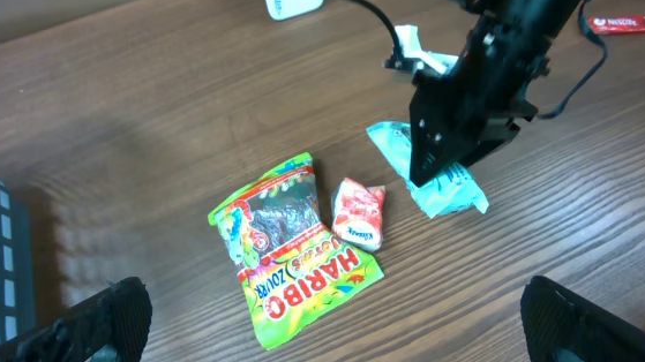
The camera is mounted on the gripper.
Is the teal packet at a distance of less than 40 centimeters from the tips of the gripper fingers?
(A) No (B) Yes
Answer:
B
